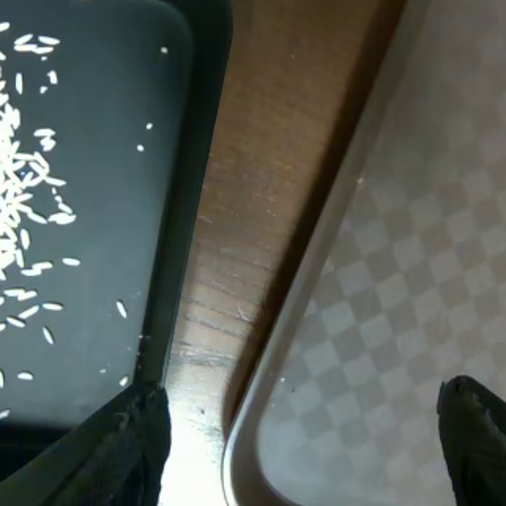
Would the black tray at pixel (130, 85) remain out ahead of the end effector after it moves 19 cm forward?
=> nope
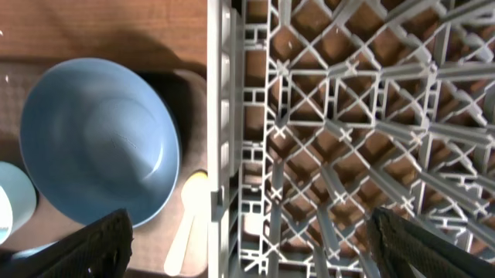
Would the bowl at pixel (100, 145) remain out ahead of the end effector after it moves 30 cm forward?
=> nope
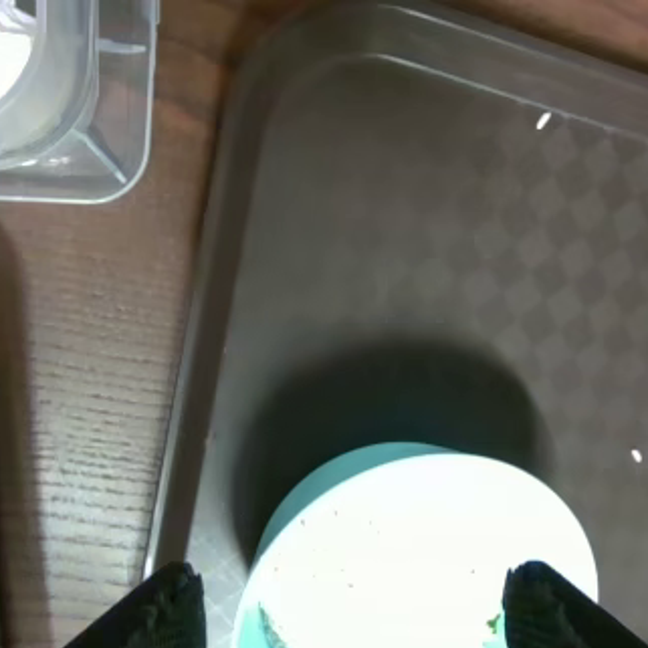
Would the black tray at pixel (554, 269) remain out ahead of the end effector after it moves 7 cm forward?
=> yep
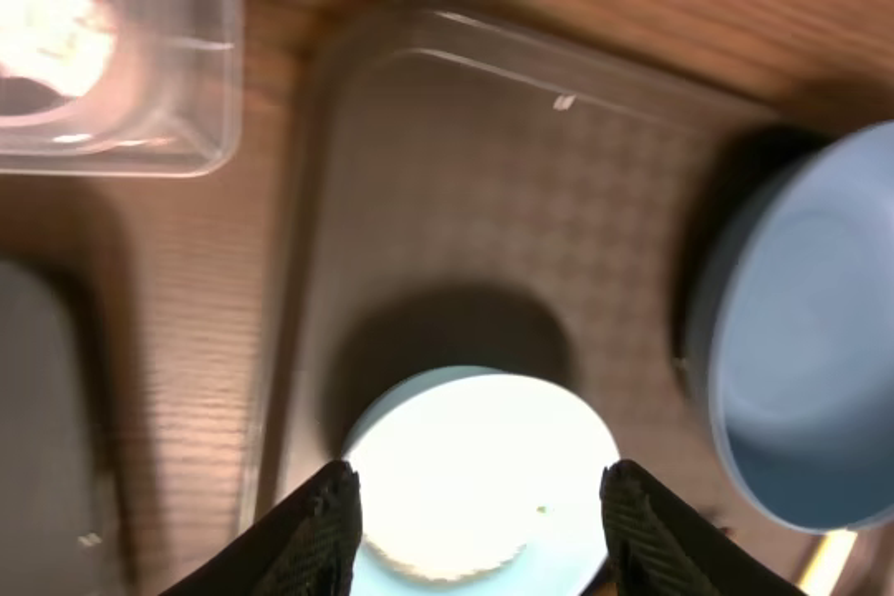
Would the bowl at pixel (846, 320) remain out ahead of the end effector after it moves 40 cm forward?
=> nope
